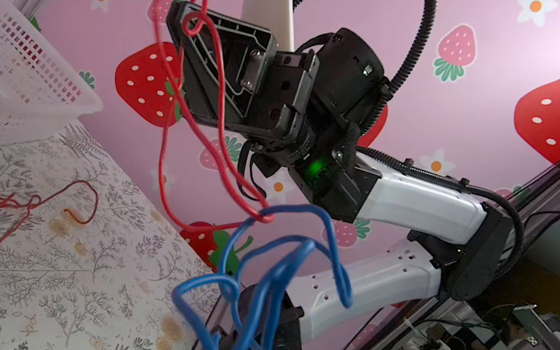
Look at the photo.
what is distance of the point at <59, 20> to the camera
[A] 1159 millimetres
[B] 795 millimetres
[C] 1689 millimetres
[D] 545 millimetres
[B]
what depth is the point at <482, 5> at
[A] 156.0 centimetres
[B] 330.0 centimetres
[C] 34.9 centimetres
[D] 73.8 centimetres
[D]
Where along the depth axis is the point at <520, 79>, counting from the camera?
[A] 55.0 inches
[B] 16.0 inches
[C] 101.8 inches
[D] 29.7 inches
[D]
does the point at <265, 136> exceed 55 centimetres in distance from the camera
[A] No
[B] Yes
[A]
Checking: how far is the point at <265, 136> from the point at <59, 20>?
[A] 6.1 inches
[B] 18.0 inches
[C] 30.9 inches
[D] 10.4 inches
[C]
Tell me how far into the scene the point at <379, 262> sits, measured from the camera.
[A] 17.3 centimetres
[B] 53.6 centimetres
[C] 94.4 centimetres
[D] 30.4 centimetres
[B]
